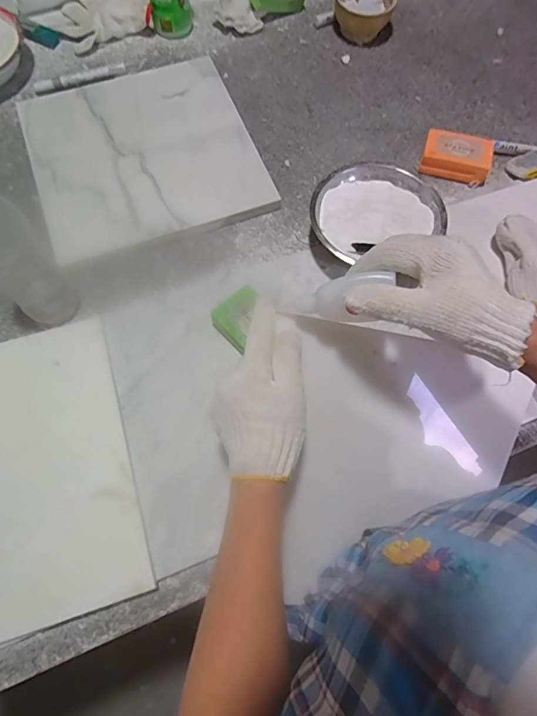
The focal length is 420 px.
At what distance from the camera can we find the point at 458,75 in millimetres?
678

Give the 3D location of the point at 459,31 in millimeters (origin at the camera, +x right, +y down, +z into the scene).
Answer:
(327, -561, 724)

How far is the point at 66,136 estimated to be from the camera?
594 mm

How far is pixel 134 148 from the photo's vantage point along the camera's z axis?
59.8 centimetres

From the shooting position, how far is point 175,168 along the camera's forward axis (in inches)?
23.16

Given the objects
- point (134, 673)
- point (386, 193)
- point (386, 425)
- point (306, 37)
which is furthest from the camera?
point (134, 673)

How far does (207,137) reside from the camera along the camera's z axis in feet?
2.000

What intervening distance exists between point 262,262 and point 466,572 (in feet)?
1.425

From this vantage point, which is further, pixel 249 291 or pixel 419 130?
pixel 419 130

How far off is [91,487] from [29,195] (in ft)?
1.344

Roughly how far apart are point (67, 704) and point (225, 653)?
3.483 ft

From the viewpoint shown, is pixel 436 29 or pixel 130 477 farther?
pixel 436 29

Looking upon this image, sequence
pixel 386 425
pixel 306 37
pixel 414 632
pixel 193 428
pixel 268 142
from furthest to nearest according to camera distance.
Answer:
pixel 306 37 > pixel 268 142 > pixel 193 428 > pixel 386 425 > pixel 414 632

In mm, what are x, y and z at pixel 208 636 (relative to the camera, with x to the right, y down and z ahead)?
(-39, 184, 278)

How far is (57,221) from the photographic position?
53.8cm

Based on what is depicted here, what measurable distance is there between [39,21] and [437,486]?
0.915 m

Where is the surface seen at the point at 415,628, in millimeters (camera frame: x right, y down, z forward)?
(64, 117, 183)

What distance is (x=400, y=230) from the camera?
1.742 ft

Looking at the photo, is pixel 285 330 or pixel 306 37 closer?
pixel 285 330

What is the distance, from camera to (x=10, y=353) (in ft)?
1.588

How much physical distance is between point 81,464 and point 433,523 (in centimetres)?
34.7

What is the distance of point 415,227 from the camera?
52.9 centimetres

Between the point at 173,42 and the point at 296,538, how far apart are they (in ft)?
2.552
